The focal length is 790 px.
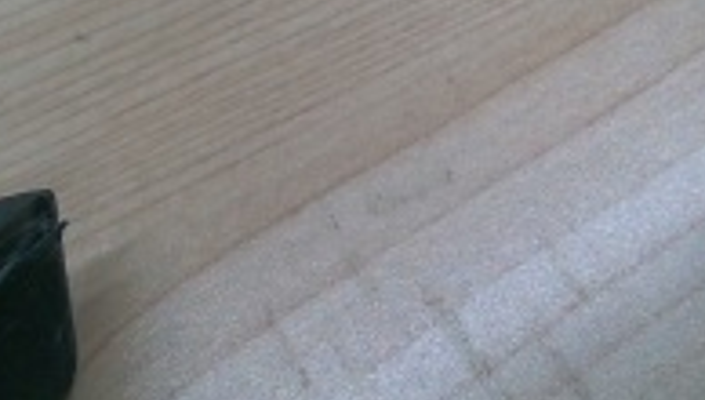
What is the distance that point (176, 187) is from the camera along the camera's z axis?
10.8 cm

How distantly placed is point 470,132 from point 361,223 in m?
0.02

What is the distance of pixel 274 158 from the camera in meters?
0.11

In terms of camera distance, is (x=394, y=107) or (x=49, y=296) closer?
(x=49, y=296)

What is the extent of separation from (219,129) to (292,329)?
0.101 ft

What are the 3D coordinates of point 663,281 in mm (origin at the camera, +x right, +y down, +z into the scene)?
(40, 10, 100)

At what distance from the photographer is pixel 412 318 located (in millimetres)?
100

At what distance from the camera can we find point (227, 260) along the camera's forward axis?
10.4 centimetres

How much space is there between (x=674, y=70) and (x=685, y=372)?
0.144 feet

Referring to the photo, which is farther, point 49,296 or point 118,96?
point 118,96

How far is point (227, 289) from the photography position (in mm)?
102

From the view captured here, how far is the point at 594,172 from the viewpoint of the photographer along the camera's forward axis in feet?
0.35

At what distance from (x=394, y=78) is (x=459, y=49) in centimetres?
1.1

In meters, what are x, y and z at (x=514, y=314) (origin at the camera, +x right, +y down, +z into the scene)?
(0.020, 0.014, 0.099)

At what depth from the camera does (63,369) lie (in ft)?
0.31

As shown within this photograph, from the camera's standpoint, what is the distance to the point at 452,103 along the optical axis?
112 millimetres

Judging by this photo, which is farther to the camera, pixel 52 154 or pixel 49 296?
pixel 52 154

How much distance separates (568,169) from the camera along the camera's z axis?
0.352 ft

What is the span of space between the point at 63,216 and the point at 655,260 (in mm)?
79

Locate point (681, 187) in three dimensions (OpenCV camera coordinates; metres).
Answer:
(0.045, -0.002, 0.106)
